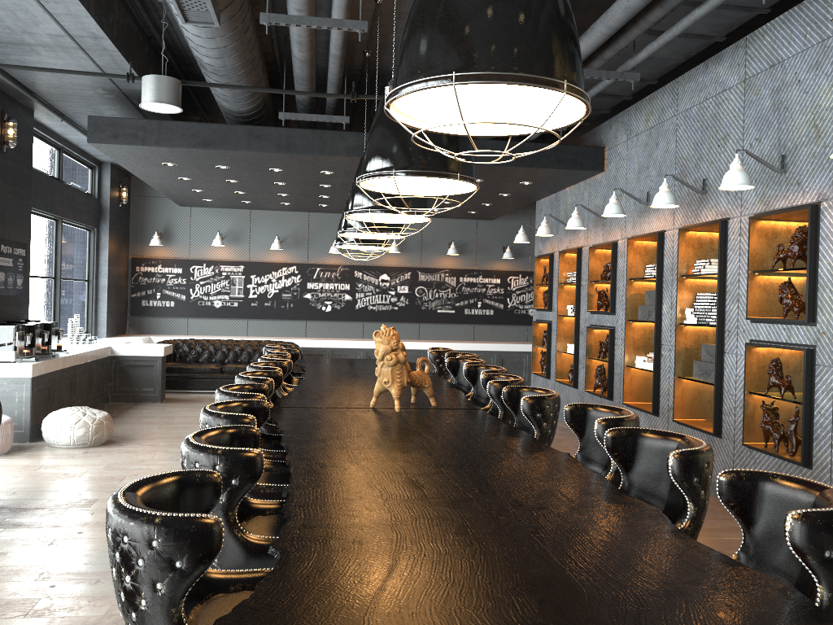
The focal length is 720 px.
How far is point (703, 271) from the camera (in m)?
6.56
